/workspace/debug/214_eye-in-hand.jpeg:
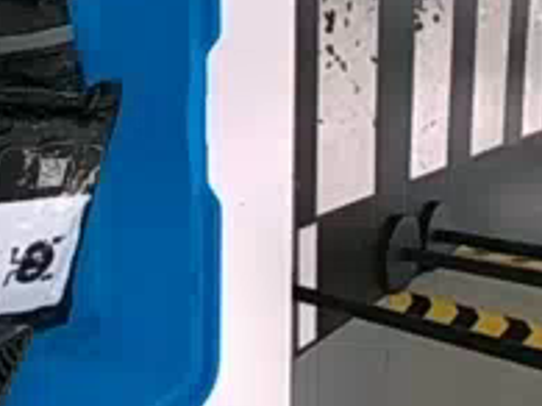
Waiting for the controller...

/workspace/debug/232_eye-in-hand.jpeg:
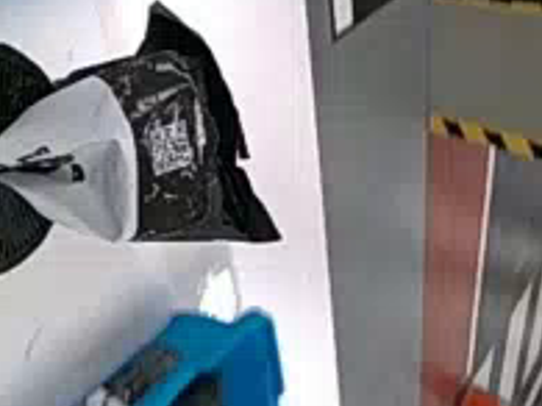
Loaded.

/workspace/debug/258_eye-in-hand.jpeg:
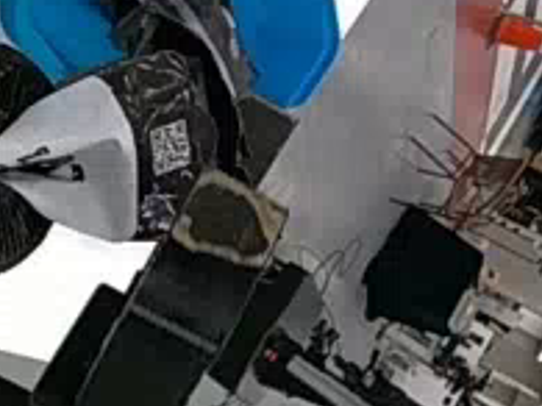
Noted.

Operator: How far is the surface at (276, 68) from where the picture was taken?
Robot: 0.58 m
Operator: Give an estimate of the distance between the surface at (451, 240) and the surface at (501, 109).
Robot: 2.20 m
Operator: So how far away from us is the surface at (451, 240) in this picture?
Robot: 4.69 m
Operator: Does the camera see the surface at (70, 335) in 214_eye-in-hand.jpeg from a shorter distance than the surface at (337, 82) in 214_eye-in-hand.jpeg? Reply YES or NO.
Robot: YES
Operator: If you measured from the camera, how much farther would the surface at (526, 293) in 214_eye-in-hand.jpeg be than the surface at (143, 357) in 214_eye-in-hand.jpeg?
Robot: 2.17 m
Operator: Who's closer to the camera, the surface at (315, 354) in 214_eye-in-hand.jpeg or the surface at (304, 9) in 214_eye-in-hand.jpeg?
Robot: the surface at (304, 9) in 214_eye-in-hand.jpeg
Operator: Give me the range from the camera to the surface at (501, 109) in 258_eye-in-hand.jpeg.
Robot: 6.21 m
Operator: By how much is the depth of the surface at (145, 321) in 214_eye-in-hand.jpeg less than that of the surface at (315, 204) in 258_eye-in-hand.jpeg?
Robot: 2.90 m
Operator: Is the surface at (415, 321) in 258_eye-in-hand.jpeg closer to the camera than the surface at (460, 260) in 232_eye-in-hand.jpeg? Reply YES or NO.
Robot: NO
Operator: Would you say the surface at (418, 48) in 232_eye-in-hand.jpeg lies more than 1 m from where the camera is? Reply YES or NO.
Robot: YES
